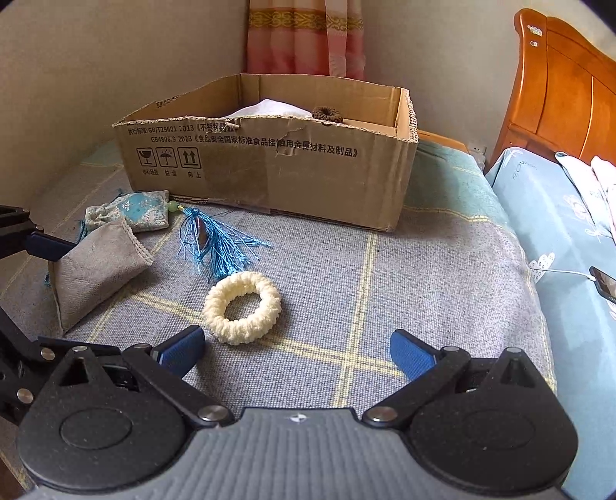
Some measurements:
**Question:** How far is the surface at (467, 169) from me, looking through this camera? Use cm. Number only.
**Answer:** 31.1

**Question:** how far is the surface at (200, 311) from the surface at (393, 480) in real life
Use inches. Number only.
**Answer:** 5.8

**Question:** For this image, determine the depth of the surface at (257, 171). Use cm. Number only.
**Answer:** 19.6

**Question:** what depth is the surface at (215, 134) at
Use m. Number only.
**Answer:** 0.181

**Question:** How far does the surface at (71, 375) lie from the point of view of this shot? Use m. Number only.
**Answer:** 0.061

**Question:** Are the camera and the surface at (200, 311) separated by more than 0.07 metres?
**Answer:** yes

